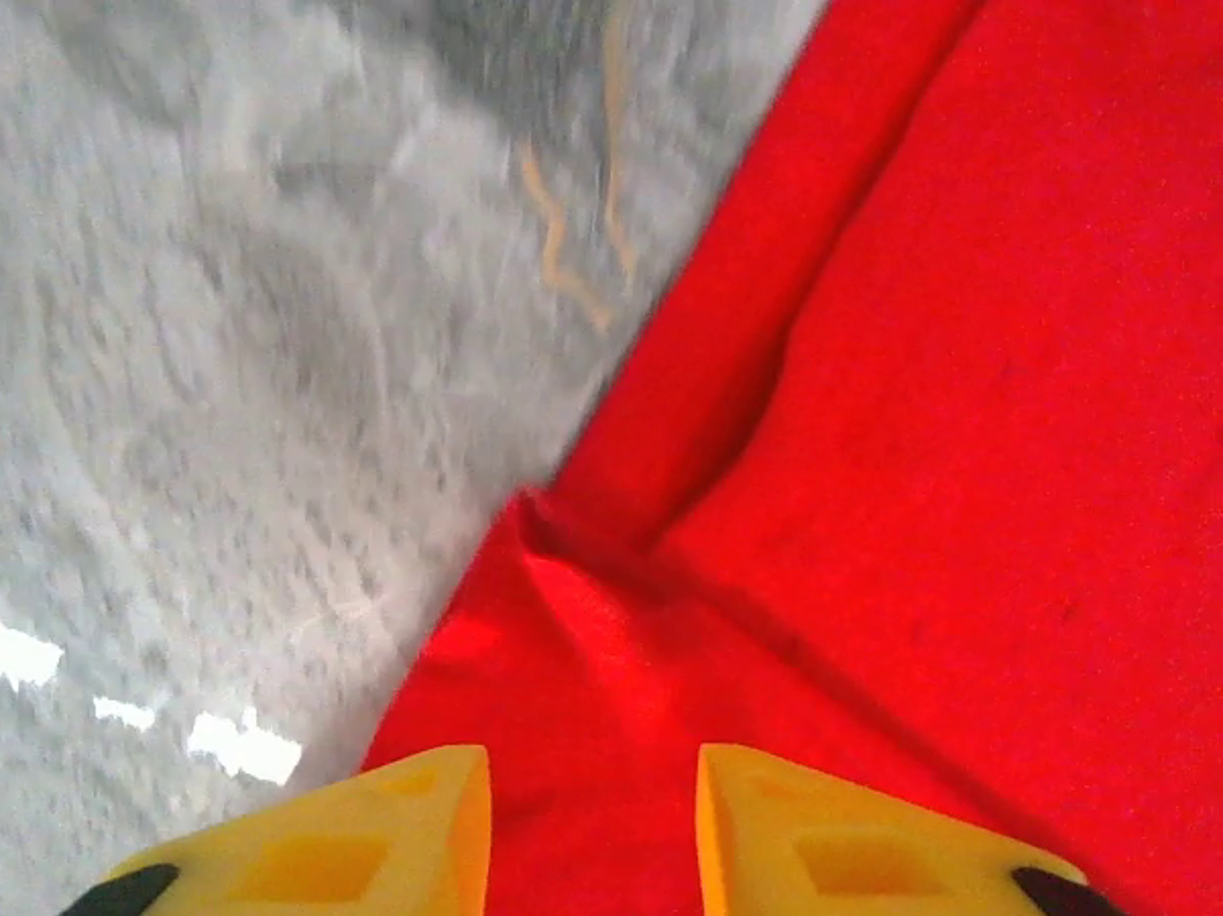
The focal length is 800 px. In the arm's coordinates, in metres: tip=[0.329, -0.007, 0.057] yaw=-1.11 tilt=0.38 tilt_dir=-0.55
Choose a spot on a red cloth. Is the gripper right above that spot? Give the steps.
Red cloth: pixel (882, 520)
Spot straight below the gripper: (512, 644)
Error right in the image ≈ 0.070 m
Error up in the image ≈ 0.015 m
Image right, in the arm's axes = (cos(yaw), sin(yaw)) = (cos(-1.11), sin(-1.11)) = (0.445, -0.896)
Image up, in the arm's axes = (-sin(yaw), cos(yaw)) = (0.896, 0.445)
Move = error right × image right + error up × image up = 0.070 × (0.445, -0.896) + 0.015 × (0.896, 0.445) = (0.045, -0.056) m
Target = tip + move = (0.329, -0.007) + (0.045, -0.056) = (0.374, -0.063) m
Length of the move = √(0.045² + (-0.056)²) = 0.072 m
Lined up (within 0.02 m)? 0.072 ≥ 0.02, so no
